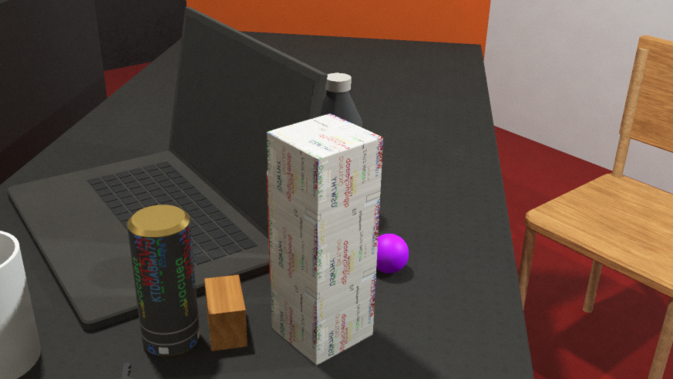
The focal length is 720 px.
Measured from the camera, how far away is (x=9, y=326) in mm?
608

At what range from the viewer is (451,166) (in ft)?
3.403

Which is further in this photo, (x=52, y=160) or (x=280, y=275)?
(x=52, y=160)

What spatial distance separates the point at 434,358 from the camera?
0.664 m

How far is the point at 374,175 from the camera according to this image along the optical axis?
0.608 meters

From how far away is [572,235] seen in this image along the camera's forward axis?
5.588 ft

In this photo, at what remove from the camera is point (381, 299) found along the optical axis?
74.5cm

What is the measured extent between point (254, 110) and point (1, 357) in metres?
0.375

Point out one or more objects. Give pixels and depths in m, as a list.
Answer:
- block (226, 313): 0.652 m
- laptop (187, 176): 0.964 m
- ball (391, 253): 0.763 m
- can (164, 279): 0.616 m

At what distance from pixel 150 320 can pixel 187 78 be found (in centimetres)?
43.1

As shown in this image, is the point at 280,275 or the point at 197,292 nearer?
the point at 280,275

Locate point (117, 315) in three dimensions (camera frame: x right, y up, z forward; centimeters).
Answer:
(-21.2, -12.2, 69.7)

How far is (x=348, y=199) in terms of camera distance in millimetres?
598

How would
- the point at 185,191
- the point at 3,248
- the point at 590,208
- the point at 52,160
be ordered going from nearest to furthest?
the point at 3,248 → the point at 185,191 → the point at 52,160 → the point at 590,208

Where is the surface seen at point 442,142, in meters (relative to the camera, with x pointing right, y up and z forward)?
(0.164, 0.073, 1.114)

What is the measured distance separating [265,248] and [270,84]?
0.184m

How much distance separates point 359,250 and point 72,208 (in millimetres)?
425

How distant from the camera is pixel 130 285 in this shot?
737mm
